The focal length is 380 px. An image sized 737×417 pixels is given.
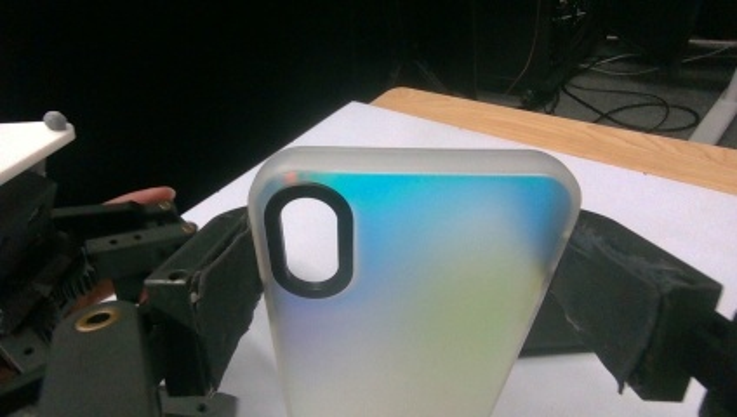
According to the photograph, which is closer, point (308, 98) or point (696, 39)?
point (308, 98)

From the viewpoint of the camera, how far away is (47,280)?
152mm

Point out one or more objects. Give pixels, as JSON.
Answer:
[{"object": "clear phone case", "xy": [418, 287]}]

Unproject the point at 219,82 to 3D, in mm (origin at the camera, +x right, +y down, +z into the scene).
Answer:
(-379, -326, 968)

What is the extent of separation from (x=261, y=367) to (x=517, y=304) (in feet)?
0.813

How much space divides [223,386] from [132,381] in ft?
0.882

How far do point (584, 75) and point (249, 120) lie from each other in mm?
1453

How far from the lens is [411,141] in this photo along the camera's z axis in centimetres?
46.3

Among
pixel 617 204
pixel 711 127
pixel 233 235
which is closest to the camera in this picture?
pixel 233 235

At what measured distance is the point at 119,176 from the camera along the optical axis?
0.826 m

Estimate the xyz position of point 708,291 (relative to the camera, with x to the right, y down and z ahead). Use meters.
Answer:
(0.055, 0.013, 0.061)

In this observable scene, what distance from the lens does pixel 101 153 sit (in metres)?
0.784

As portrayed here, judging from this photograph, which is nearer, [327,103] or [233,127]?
[233,127]

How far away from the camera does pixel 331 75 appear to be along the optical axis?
1.307 metres

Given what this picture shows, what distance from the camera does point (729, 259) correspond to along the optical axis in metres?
0.265

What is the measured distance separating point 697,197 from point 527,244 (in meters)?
0.331

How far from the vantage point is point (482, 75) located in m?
1.476

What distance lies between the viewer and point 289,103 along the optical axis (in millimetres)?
1190
